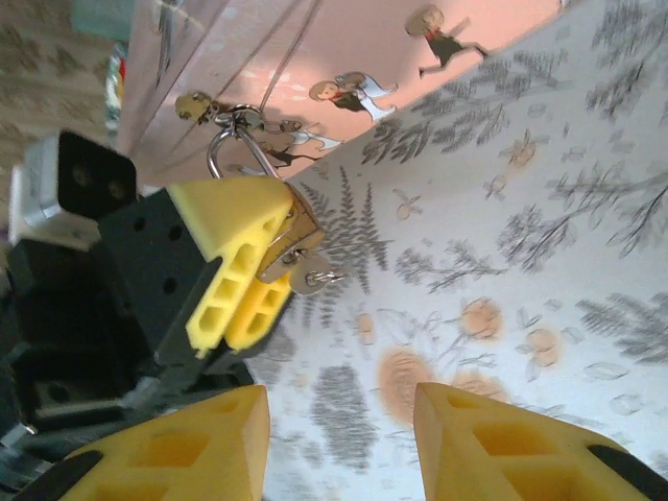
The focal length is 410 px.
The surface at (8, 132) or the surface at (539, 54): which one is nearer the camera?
The surface at (539, 54).
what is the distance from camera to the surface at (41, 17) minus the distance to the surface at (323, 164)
34.8 cm.
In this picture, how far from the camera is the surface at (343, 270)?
24.5 cm.
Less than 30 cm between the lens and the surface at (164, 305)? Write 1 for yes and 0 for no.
1
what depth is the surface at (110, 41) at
66.5 cm.
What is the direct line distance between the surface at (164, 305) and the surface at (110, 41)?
72.3 cm.
